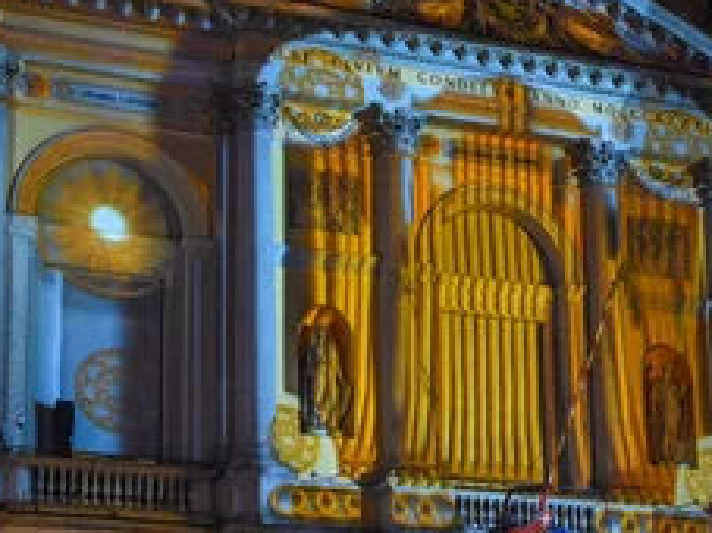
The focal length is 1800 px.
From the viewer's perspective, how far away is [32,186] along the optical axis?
25.1 m

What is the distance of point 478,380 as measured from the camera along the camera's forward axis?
26.2m

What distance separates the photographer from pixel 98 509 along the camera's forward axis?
23534 mm

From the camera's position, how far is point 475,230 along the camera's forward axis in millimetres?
27080

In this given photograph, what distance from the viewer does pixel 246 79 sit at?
1017 inches

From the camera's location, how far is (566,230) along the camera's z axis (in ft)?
89.7

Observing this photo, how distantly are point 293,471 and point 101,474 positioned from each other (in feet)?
8.35

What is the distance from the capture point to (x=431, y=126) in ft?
88.2

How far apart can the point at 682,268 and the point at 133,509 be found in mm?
9420

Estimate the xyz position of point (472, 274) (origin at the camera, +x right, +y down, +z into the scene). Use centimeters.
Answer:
(172, 12, 2681)

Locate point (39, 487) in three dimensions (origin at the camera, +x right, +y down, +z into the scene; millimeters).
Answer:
(-4129, 2883, 23556)

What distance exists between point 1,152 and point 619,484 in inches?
392

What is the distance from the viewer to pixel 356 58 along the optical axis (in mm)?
26485

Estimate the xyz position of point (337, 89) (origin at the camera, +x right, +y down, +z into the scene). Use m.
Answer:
(-0.26, -2.54, 26.33)

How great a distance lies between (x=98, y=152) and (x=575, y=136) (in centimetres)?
723

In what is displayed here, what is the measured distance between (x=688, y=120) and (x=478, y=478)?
22.7 feet

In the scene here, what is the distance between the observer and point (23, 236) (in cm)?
2473

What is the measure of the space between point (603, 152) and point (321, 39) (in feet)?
15.4
